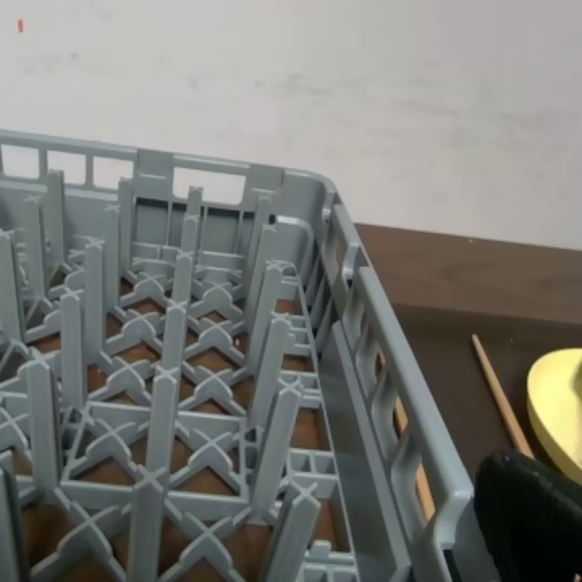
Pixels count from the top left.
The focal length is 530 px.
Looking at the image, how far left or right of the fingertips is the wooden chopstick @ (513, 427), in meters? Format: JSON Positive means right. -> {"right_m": 0.194}
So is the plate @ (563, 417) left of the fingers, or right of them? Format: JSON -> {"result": "right"}
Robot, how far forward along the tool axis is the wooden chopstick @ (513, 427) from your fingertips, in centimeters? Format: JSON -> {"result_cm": 20.0}
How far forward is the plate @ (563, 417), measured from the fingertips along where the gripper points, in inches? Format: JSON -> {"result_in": 8.4}
